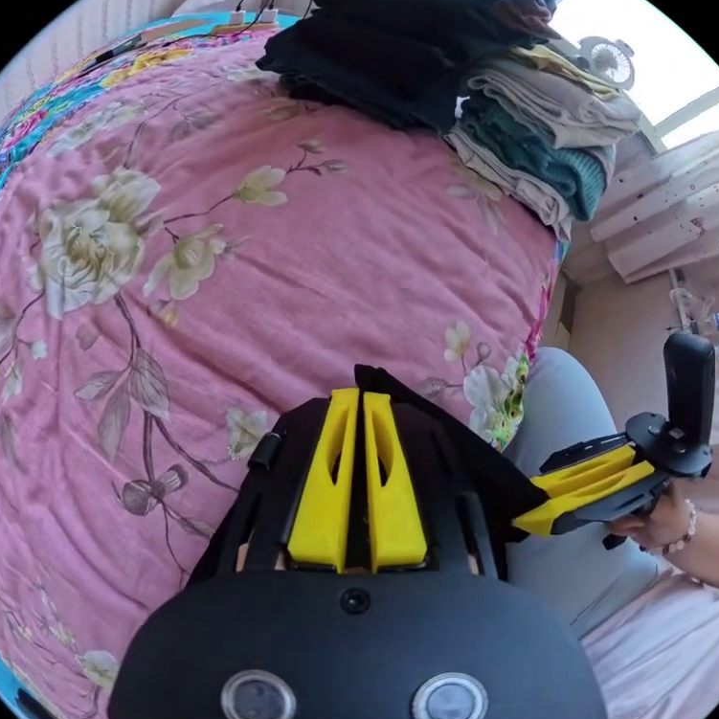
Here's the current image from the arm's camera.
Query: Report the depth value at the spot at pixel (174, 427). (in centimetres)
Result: The spot at pixel (174, 427) appears at a camera distance of 18.0 centimetres.
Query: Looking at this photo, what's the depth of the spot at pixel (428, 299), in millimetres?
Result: The distance between the lens and the spot at pixel (428, 299) is 270 millimetres.
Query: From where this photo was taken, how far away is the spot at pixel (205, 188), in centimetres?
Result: The spot at pixel (205, 188) appears at a camera distance of 23.3 centimetres.
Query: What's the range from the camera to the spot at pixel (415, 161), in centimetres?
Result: From the lens, the spot at pixel (415, 161) is about 33.1 centimetres away.
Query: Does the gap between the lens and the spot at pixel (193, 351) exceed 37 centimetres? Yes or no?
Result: no
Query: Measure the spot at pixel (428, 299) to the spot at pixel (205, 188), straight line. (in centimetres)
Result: As the crow flies, the spot at pixel (428, 299) to the spot at pixel (205, 188) is 27.0 centimetres.
